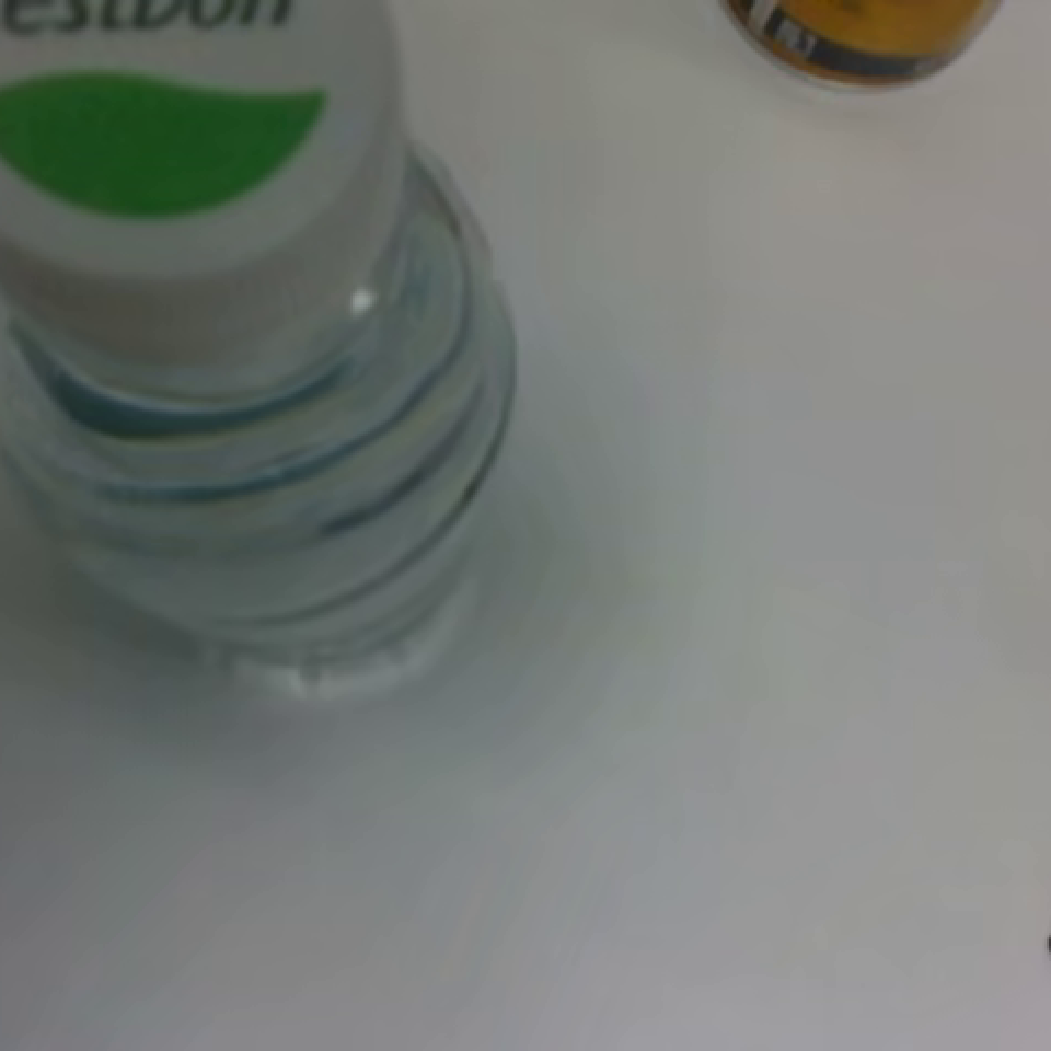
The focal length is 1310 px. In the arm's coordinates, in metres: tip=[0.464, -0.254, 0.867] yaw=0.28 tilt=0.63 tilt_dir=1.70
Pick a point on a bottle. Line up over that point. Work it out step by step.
Bottle: at (154, 152)
Going straight down, the gripper lands at: (440, 854)
Gap right in the image ≈ -0.030 m
Gap up in the image ≈ 0.042 m
Image right, in the arm's axes = (cos(yaw), sin(yaw)) = (cos(0.28), sin(0.28)) = (0.961, 0.276)
Image up, in the arm's axes = (-sin(yaw), cos(yaw)) = (-0.276, 0.961)
Move = gap right × image right + gap up × image up = -0.030 × (0.961, 0.276) + 0.042 × (-0.276, 0.961) = (-0.040, 0.032) m
Target = tip + move = (0.464, -0.254) + (-0.040, 0.032) = (0.424, -0.222) m
Distance to move = √((-0.040)² + 0.032²) = 0.051 m
Lined up before moving (within 0.02 m)? 0.051 ≥ 0.02, so no
